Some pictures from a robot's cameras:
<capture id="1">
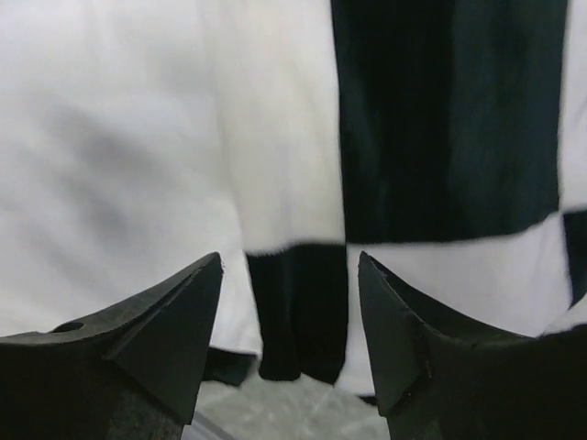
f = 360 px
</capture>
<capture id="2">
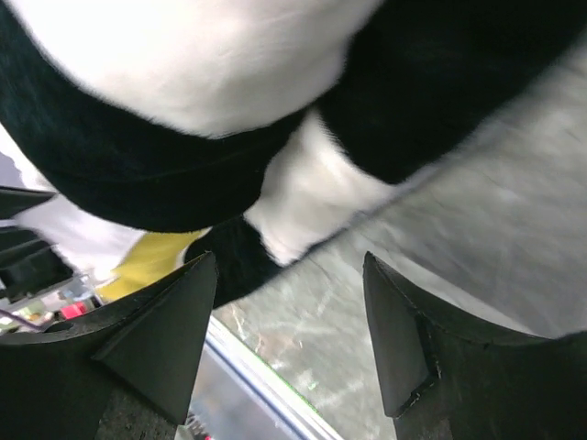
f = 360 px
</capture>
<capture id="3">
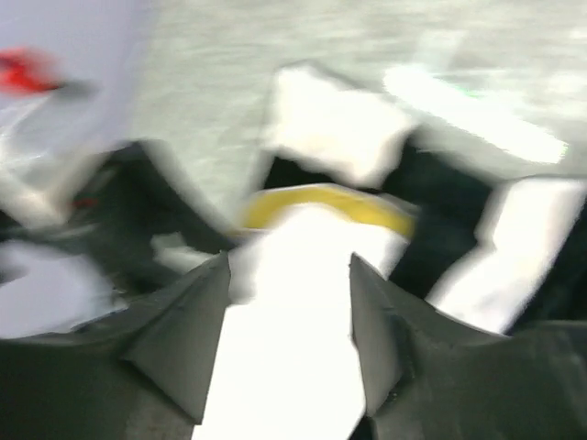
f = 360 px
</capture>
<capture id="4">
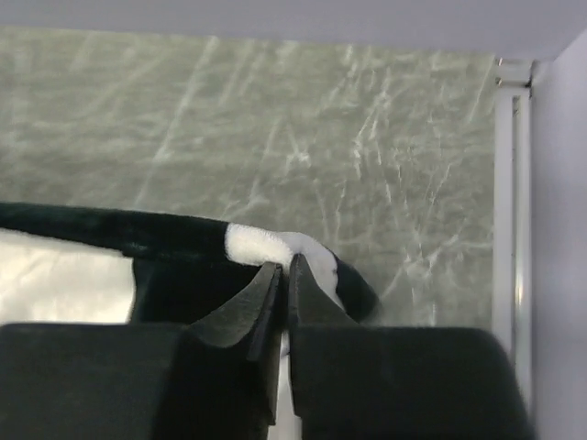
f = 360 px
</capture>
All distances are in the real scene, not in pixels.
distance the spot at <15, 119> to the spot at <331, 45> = 15 in
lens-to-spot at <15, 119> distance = 17 in
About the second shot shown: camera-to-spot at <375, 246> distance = 6 in
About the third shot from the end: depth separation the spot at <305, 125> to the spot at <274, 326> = 6 in
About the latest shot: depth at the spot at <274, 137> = 16 in
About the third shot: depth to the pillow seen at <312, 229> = 11 in
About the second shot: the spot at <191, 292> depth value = 5 in
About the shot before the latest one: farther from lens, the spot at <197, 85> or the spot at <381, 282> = the spot at <197, 85>
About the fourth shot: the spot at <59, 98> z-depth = 17 in
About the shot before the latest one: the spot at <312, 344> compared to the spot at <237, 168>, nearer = the spot at <312, 344>
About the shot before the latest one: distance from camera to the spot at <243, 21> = 16 in
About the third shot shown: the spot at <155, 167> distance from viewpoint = 10 in
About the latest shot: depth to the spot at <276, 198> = 15 in
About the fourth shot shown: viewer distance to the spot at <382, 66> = 16 in
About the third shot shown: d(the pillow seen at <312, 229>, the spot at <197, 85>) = 13 in
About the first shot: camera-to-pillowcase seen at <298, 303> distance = 9 in
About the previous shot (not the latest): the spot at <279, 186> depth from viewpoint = 15 in
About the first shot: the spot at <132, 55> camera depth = 8 in
